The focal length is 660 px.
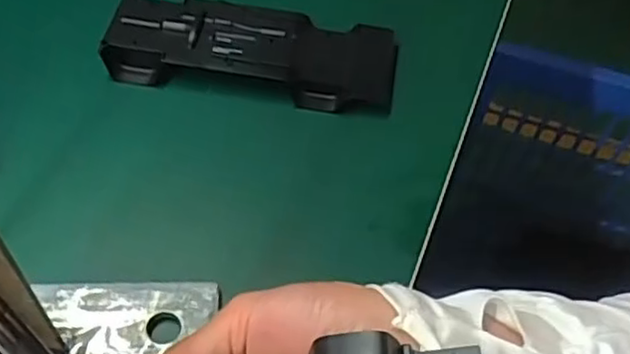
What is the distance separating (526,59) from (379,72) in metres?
0.552

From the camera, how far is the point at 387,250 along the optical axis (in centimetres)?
39.4

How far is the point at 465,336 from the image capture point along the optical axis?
0.839 ft

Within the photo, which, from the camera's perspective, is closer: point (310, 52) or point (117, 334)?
point (117, 334)

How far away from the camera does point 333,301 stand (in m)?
0.256

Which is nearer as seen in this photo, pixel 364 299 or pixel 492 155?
pixel 364 299

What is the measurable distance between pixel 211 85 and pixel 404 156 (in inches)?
5.36

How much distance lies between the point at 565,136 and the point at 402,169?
71.6cm

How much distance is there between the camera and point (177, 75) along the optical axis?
1.466 feet

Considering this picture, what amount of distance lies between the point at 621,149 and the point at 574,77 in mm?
167

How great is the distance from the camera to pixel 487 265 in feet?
4.161

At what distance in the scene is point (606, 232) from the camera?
1188 millimetres

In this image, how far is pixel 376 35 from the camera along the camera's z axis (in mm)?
481

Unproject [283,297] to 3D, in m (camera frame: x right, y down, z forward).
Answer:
(-0.013, 0.048, 0.264)

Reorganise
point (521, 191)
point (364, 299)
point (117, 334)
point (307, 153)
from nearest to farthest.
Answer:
point (364, 299), point (117, 334), point (307, 153), point (521, 191)

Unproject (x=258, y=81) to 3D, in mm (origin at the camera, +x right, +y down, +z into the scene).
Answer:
(-38, -63, 446)

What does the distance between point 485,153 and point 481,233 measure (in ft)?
0.605

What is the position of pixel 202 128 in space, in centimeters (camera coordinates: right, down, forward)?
(-7.6, -3.3, 45.0)

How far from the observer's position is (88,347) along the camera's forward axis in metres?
0.331

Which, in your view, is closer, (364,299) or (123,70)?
(364,299)

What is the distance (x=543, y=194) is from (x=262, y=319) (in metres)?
0.990

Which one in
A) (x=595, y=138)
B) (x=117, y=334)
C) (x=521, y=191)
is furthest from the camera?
(x=521, y=191)

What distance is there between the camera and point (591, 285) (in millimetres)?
1252
